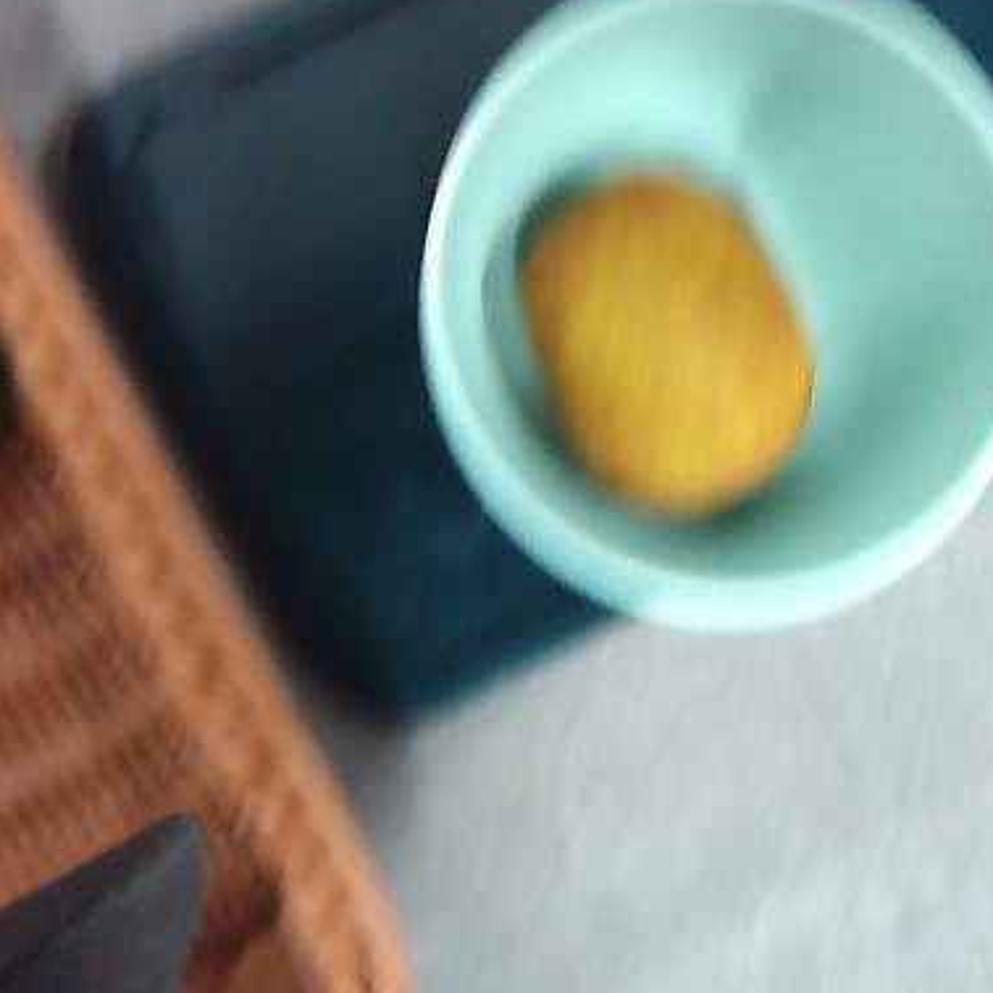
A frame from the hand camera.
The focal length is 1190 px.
1. To bring the mint-green bowl near (918, 187) to the brownish-orange fruit, is the motion to the right or to the left in the image?
Left.
2. Is the brownish-orange fruit more than 4.1 in wide? (yes/no)
No.
3. Considering only the image's vertical axis, to reach the brownish-orange fruit, which way does the mint-green bowl near (918, 187) need to move?
Down.
